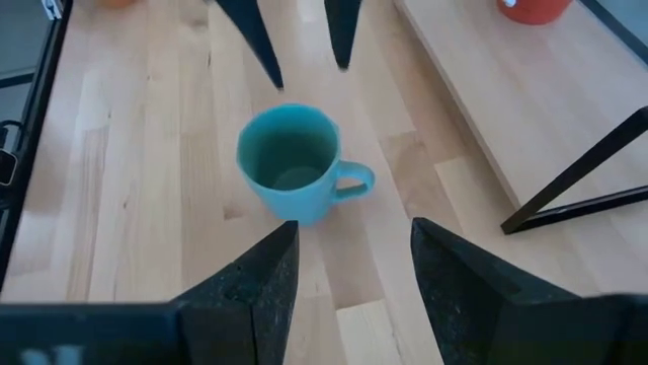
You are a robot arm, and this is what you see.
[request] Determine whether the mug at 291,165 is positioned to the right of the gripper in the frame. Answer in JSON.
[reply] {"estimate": false}
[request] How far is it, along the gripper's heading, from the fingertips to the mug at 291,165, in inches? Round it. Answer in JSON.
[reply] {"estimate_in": 10}
